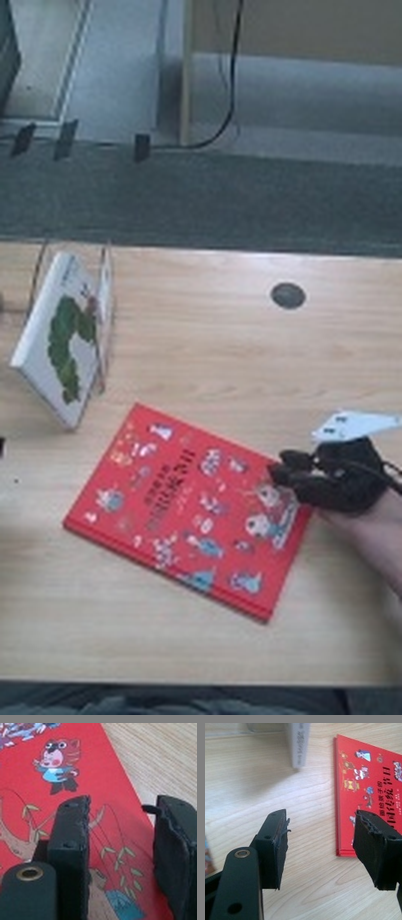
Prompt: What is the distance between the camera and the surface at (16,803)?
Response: 13.2 centimeters

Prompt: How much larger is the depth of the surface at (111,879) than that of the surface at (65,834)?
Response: 3.7 centimeters

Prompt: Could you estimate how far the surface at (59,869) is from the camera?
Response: 7.1 centimeters

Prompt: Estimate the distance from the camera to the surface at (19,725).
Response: 15.3 centimeters

